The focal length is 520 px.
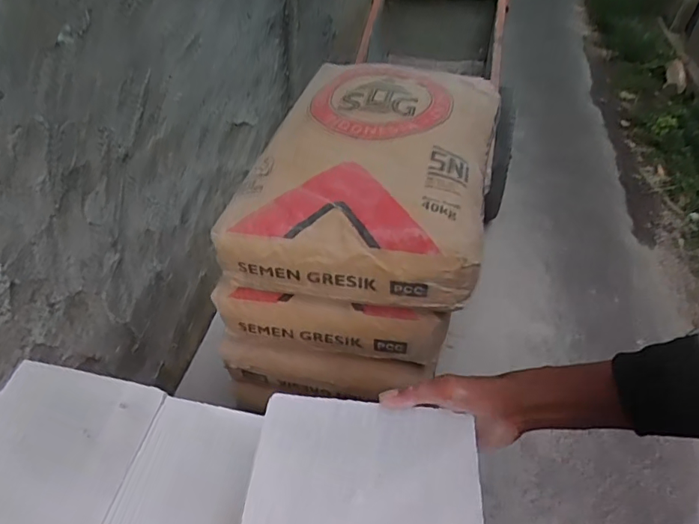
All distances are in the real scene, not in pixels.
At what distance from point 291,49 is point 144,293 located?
0.854 metres

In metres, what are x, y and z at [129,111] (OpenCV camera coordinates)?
(-0.346, -0.236, 0.810)

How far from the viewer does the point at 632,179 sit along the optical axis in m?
2.387

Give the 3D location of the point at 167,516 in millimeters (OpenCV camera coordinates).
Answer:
(-195, 273, 552)

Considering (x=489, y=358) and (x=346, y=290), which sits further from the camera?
(x=489, y=358)

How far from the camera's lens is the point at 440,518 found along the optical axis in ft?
1.443

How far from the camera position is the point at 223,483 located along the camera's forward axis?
575 millimetres

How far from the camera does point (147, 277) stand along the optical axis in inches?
38.24

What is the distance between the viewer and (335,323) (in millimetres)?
770

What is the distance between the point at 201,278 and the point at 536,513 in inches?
43.40

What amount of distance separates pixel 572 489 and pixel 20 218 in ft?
4.799

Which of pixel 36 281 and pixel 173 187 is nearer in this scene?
pixel 36 281

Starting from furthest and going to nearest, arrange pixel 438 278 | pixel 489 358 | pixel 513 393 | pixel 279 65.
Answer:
1. pixel 489 358
2. pixel 279 65
3. pixel 438 278
4. pixel 513 393

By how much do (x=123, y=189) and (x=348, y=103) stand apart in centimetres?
39.8

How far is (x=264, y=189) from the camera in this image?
77.3cm

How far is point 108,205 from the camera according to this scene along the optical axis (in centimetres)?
81.0

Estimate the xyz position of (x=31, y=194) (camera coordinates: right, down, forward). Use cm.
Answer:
(-40.1, -8.5, 64.9)

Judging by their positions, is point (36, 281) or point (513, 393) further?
point (36, 281)

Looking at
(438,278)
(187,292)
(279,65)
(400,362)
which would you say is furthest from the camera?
(279,65)

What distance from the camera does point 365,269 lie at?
26.50 inches

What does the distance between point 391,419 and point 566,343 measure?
167.5 cm

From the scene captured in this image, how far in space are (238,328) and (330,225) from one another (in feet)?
0.845

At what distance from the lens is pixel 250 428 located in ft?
2.054
